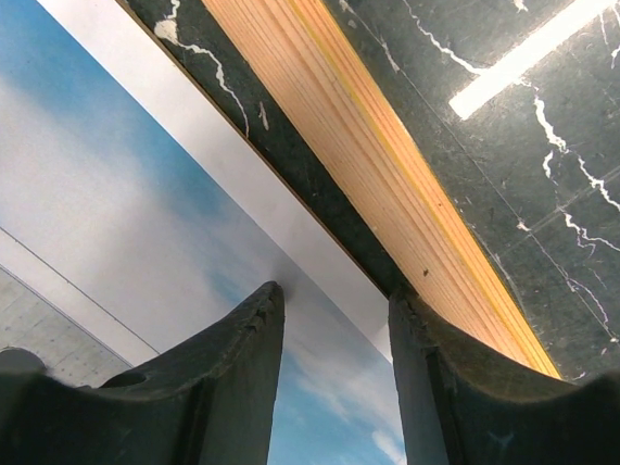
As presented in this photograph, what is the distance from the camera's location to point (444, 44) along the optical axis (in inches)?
4.61

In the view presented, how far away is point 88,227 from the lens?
14.5cm

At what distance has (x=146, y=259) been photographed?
0.488ft

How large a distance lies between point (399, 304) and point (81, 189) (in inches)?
3.78

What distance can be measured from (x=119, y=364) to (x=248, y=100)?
10.4 cm

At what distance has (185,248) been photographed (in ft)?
0.480

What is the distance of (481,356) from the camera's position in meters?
0.083

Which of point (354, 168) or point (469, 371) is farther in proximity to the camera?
point (354, 168)

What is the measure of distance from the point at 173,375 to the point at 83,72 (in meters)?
0.088

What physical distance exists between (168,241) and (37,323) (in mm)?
58

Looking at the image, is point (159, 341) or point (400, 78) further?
point (159, 341)

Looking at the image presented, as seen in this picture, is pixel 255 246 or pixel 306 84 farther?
pixel 255 246

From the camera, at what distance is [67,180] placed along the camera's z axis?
0.139 meters

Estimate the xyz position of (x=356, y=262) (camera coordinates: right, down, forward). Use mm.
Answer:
(15, 9, 146)

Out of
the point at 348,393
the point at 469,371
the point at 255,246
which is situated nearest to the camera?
the point at 469,371

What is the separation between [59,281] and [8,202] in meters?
0.028

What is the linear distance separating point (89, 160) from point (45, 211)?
0.91 inches

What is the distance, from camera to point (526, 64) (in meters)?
0.118

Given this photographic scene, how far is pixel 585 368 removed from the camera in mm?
161

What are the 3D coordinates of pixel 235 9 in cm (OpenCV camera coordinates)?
(-1.8, -5.4, 11.5)

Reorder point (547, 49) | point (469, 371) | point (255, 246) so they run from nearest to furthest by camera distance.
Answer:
1. point (469, 371)
2. point (547, 49)
3. point (255, 246)

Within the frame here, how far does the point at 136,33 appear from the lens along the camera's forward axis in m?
0.119

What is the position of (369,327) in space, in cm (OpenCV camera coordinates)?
(2.0, 3.2, 15.6)
